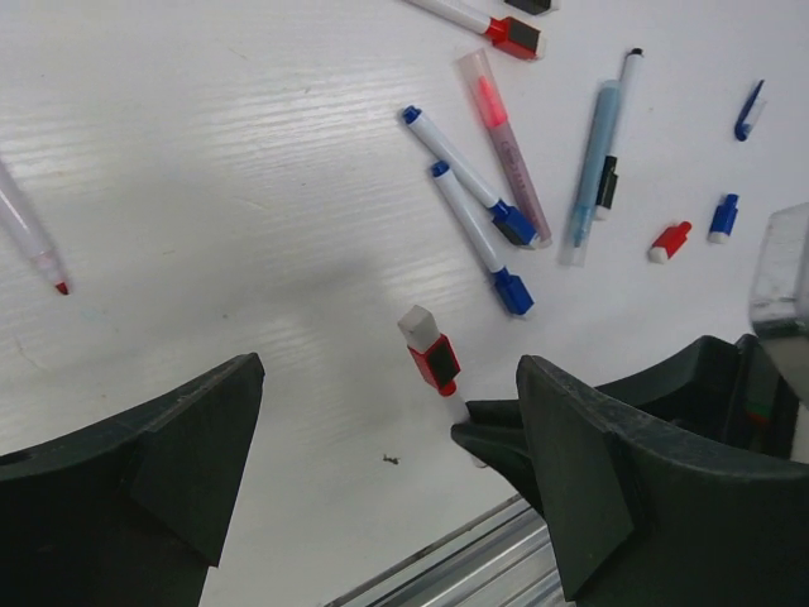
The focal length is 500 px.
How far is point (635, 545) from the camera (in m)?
0.076
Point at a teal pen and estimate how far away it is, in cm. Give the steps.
Position in the image: (574, 253)
Opposite edges: (571, 264), (614, 79)
Size in pixels = sqrt((614 - 571)**2 + (264 - 79)**2) = 190 px
Real size ~ 11.8 cm
Depth = focal length * real size / size in pixels = 500 * 11.8 / 190 = 31.1 cm
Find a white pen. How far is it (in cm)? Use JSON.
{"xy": [18, 218], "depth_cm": 17.9}
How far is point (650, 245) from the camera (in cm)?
36.6
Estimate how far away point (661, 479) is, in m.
0.068
